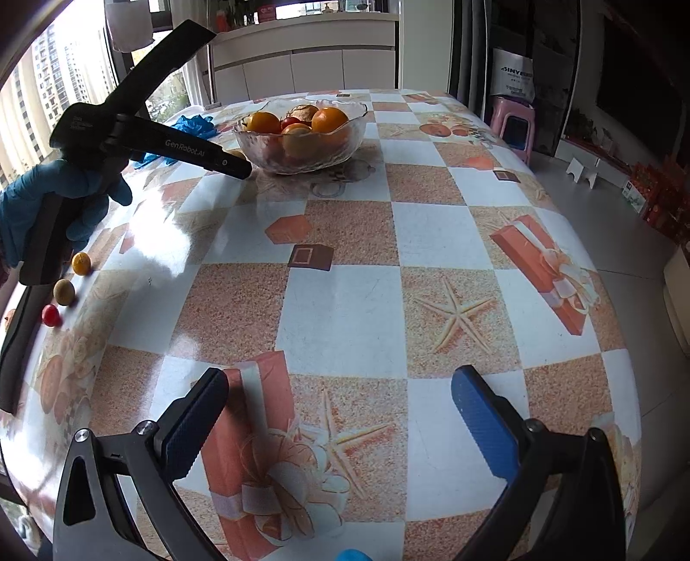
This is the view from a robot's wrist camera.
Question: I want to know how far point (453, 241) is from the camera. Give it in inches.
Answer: Close to 6 inches.

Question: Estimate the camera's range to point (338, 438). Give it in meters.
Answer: That's 0.10 meters.

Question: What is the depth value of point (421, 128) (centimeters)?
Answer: I'd say 28 centimeters.

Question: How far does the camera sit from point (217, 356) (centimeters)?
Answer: Maybe 12 centimeters.

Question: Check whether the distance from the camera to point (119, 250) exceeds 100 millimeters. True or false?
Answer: true

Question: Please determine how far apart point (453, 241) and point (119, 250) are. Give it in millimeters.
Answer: About 279 millimeters.

